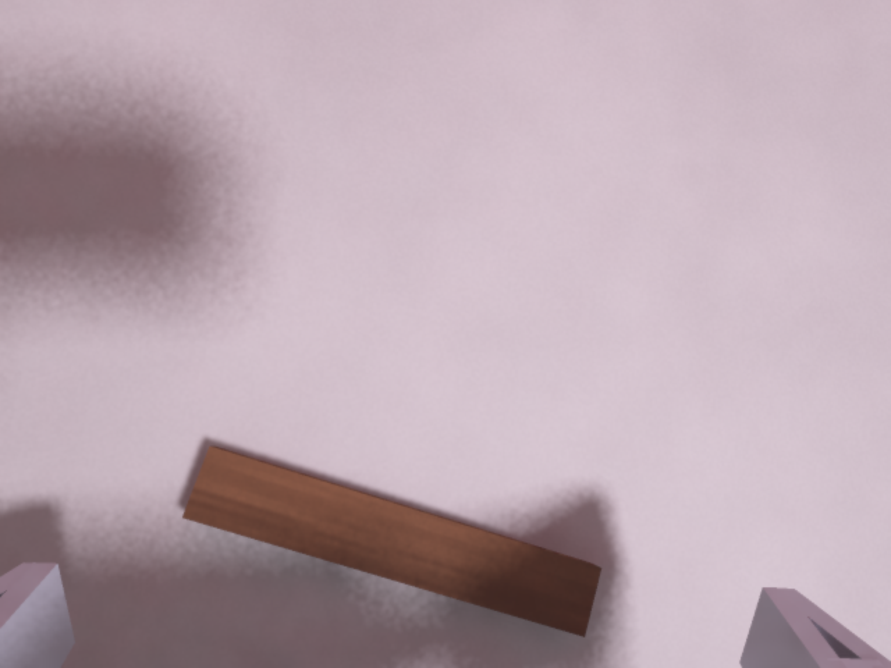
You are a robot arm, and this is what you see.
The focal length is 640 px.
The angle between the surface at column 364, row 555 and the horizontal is 0°.
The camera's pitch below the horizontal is 76°.
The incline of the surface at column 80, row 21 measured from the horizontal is 0°.
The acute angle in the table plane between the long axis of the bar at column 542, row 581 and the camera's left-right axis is 18°.
